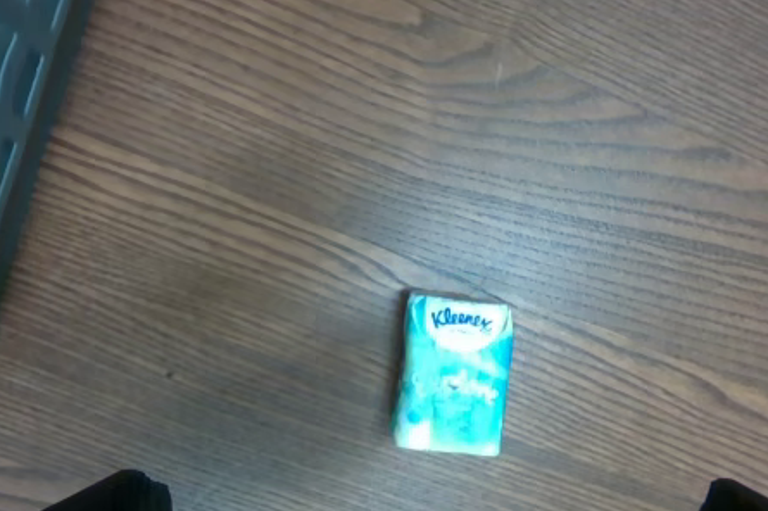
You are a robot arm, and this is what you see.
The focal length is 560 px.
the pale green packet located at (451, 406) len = 7.3cm
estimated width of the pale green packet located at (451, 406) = 5.0cm
